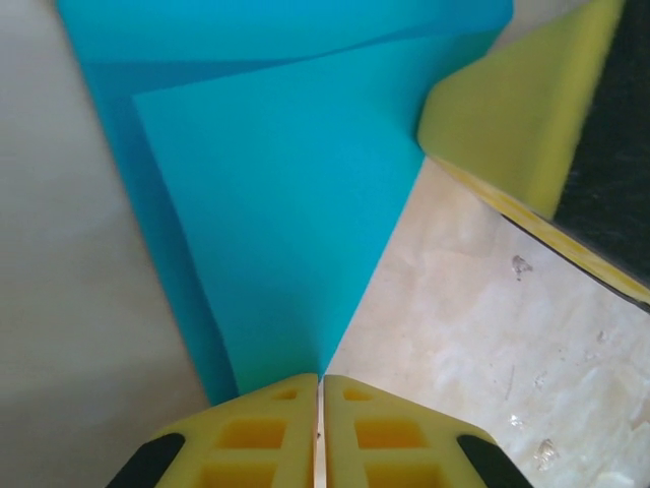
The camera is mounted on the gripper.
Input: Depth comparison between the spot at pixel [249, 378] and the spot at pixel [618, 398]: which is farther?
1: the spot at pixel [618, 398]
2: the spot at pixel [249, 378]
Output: 1: the spot at pixel [618, 398]
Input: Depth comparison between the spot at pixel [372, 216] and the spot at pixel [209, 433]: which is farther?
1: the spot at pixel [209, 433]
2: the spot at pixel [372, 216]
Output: 2: the spot at pixel [372, 216]
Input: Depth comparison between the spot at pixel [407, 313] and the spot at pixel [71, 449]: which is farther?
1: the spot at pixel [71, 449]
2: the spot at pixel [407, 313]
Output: 2: the spot at pixel [407, 313]
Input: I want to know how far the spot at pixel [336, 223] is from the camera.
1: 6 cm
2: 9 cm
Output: 2: 9 cm
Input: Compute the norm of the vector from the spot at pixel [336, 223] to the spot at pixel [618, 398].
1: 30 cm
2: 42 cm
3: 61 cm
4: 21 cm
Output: 4: 21 cm
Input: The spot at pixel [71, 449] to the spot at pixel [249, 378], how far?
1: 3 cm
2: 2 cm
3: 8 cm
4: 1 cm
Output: 1: 3 cm
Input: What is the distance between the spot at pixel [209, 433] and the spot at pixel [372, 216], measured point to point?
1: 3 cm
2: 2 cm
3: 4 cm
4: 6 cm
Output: 4: 6 cm
